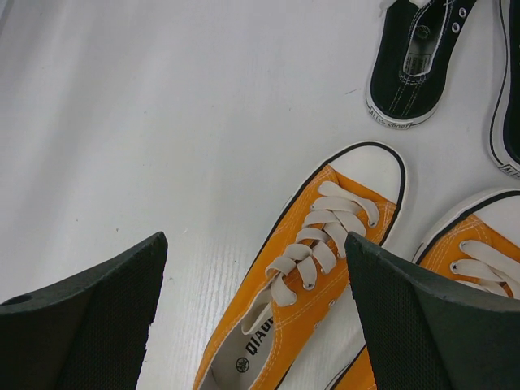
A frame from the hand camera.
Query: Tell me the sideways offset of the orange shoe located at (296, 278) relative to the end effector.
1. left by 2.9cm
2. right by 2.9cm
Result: 2. right by 2.9cm
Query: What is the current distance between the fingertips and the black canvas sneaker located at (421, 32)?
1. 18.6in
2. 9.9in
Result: 2. 9.9in
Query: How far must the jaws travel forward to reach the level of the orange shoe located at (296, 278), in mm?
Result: 18mm
